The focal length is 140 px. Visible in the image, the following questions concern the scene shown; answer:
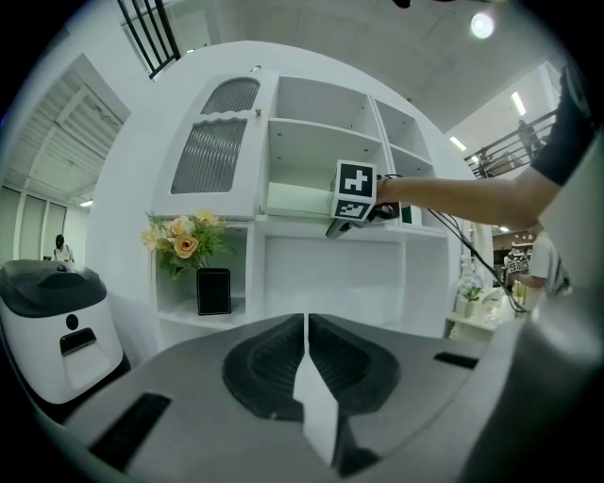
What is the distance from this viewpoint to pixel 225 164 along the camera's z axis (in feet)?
1.002

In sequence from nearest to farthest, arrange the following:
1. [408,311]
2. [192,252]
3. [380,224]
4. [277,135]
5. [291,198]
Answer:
[192,252] < [291,198] < [380,224] < [277,135] < [408,311]

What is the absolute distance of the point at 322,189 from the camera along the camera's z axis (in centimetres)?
60.2

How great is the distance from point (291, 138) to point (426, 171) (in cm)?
60.5

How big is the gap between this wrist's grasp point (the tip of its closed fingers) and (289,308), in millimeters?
494

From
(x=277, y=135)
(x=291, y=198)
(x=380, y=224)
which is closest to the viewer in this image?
(x=291, y=198)

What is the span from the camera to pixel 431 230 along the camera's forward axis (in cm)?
41.1

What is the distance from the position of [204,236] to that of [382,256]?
698 millimetres

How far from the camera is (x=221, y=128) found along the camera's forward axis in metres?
0.314

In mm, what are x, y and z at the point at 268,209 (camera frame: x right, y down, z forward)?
(-77, -71, 308)

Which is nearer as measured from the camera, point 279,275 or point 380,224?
point 380,224

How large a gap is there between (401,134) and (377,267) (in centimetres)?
74.7

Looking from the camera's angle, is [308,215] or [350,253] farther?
[350,253]

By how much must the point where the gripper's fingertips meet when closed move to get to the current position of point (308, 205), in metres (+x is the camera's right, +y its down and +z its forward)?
(0.004, -0.138, 0.213)

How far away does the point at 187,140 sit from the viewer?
0.296 metres

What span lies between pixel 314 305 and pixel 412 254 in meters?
0.534

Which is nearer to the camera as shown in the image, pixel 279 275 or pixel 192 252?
pixel 192 252

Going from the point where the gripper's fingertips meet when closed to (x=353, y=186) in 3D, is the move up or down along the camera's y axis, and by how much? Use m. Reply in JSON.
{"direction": "up", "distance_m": 0.138}

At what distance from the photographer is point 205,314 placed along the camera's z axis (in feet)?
0.997

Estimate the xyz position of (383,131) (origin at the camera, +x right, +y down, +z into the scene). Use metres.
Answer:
(0.302, -0.413, 0.412)

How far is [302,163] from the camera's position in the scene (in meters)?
0.564

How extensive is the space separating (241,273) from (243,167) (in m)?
0.370

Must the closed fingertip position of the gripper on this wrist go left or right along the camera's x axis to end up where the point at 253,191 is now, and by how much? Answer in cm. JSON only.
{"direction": "left", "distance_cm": 12.1}

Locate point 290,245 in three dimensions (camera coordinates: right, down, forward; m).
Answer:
(-0.052, 0.017, 0.570)

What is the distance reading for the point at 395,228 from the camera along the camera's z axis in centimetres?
37.6

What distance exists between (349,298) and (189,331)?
23.45 inches

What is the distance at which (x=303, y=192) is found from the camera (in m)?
0.324
